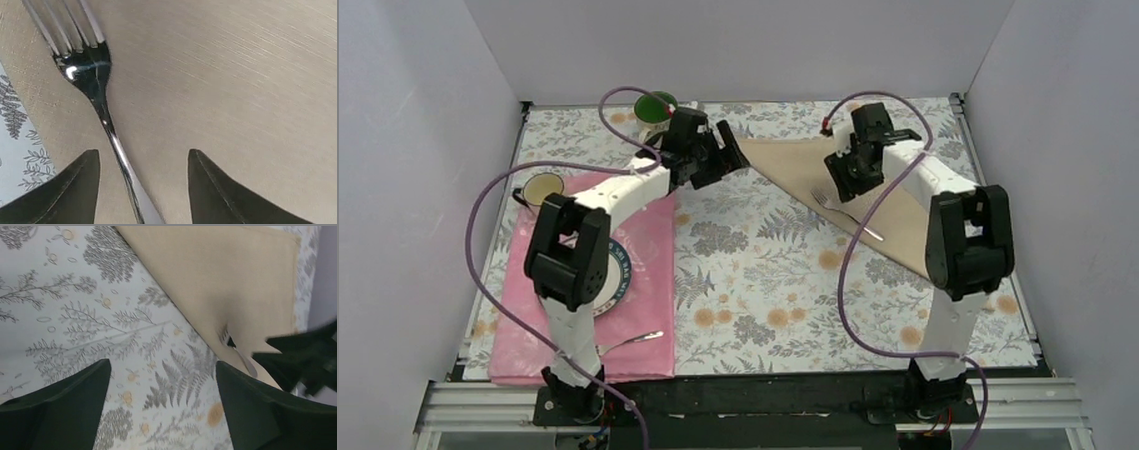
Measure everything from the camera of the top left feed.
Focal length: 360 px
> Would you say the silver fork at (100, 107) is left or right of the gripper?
left
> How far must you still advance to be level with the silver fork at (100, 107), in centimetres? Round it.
3 cm
